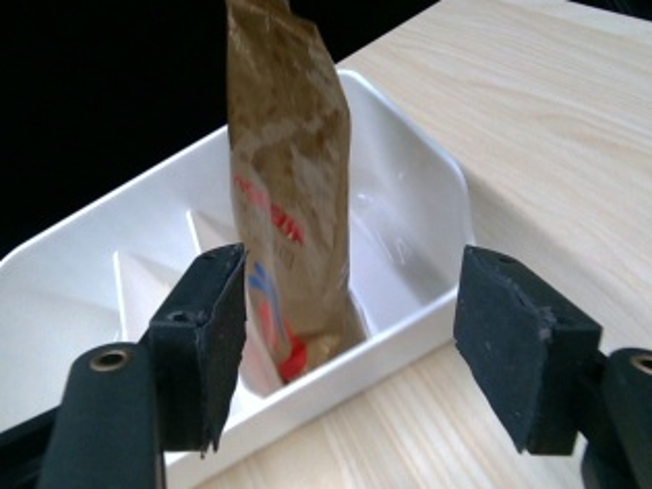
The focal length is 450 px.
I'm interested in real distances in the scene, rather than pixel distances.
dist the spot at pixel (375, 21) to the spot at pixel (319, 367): 38.4 inches
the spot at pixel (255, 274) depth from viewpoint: 8.5 inches
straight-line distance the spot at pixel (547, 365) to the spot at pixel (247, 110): 5.4 inches
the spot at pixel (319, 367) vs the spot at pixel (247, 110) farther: the spot at pixel (319, 367)
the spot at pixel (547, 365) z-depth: 2.8 inches
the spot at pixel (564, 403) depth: 2.9 inches
